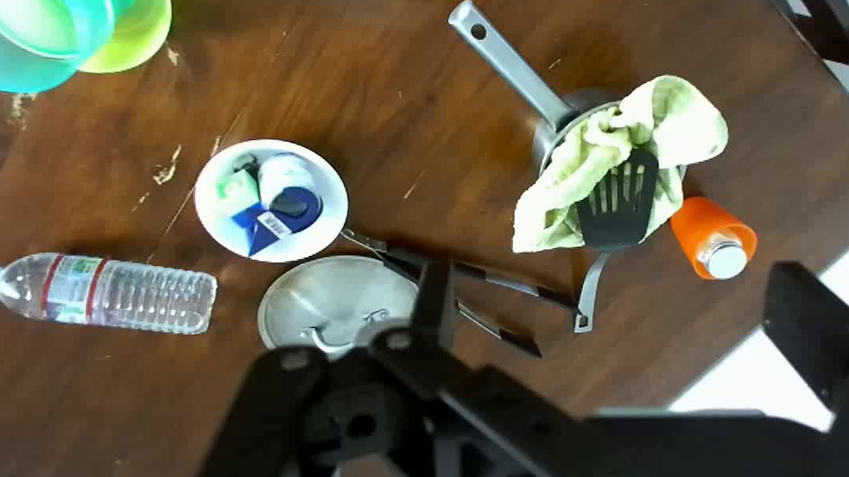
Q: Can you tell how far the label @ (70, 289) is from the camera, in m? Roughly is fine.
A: Along the camera's viewing axis, the label @ (70, 289) is 0.53 m out.
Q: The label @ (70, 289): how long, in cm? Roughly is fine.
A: The object referred to as the label @ (70, 289) is roughly 6 cm long.
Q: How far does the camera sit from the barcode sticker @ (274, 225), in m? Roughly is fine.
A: The camera is separated from the barcode sticker @ (274, 225) by 0.54 m.
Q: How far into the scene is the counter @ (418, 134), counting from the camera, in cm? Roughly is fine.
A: The counter @ (418, 134) is at a depth of 59 cm.
